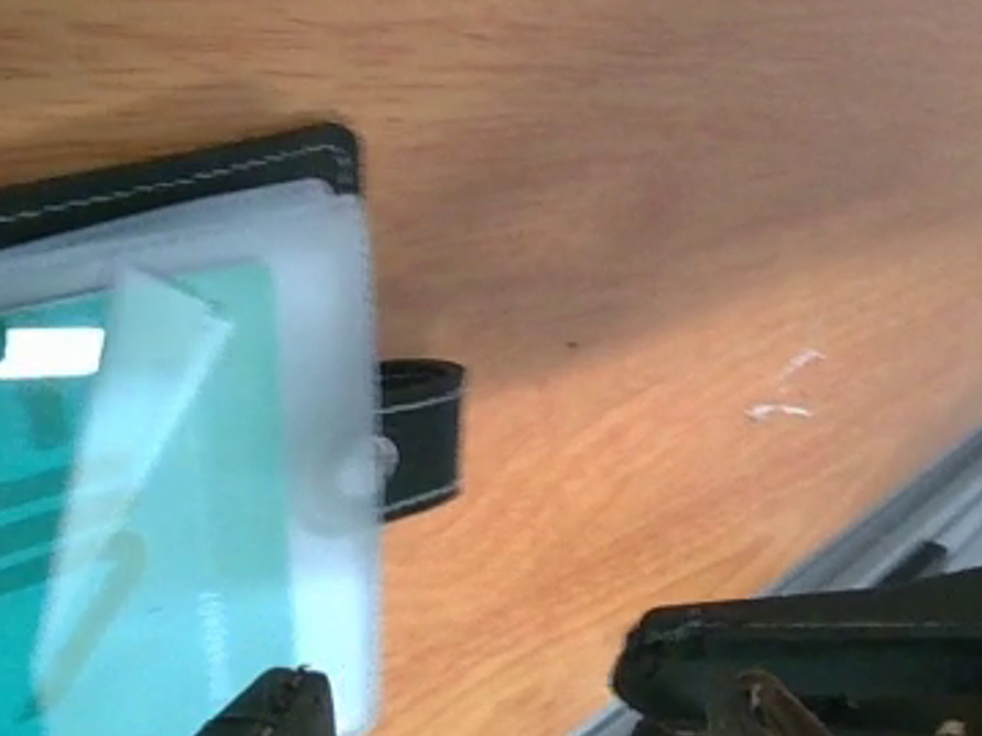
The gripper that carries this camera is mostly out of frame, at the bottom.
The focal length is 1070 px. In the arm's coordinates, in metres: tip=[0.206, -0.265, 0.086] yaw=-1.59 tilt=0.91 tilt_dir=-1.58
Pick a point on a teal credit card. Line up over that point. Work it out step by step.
Teal credit card: pixel (47, 493)
Spot straight below the gripper: (106, 479)
Error right in the picture ≈ -0.008 m
Error up in the picture ≈ 0.002 m
Picture right, in the arm's axes = (cos(yaw), sin(yaw)) = (cos(-1.59), sin(-1.59)) = (-0.019, -1.000)
Picture up, in the arm's axes = (-sin(yaw), cos(yaw)) = (1.000, -0.019)
Move = error right · picture right + error up · picture up = -0.008 · (-0.019, -1.000) + 0.002 · (1.000, -0.019) = (0.002, 0.008) m
Target = tip + move = (0.206, -0.265) + (0.002, 0.008) = (0.208, -0.257) m
Distance to move = √(0.002² + 0.008²) = 0.008 m
Lined up already (within 0.02 m)? 0.008 < 0.02, so yes
